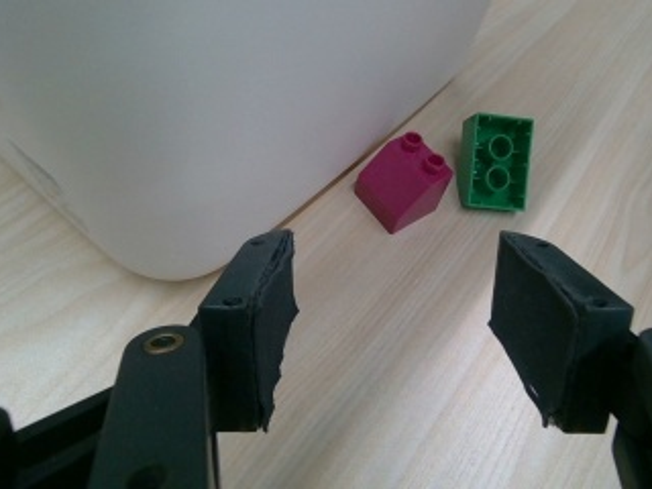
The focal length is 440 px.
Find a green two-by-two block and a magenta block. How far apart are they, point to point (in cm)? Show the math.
Green two-by-two block: pixel (498, 161), depth: about 23.3 cm
Magenta block: pixel (404, 182), depth: about 20.8 cm
Difference across the image: about 5.4 cm
Depth difference = 23.3 - 20.8 = 2.5 cm
Distance = sqrt(difference across the image^2 + depth difference^2) = sqrt(5.4^2 + 2.5^2) = 6.0 cm
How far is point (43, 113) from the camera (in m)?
0.106
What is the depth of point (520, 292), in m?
0.092
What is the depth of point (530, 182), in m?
0.255
